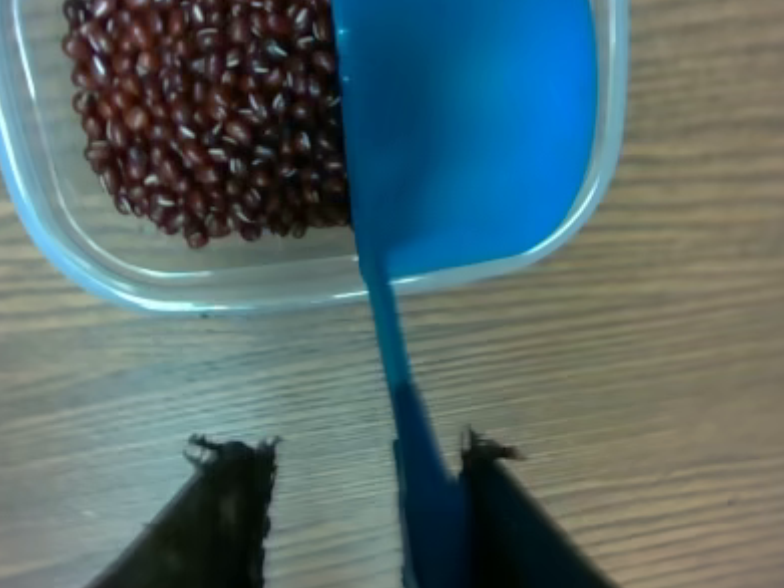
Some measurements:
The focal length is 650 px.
(1) By how much should the gripper move forward to bring its tips level with the bowl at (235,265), in centimetres? No need to be exact. Answer in a sentence.
Solution: It's 11 cm.
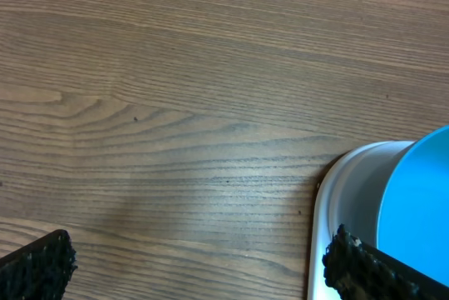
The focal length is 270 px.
(2) By how much should the gripper move forward to bring its tips level with the blue scoop, in centimetres? No need to be exact. Answer in a sentence.
Solution: It's 9 cm.
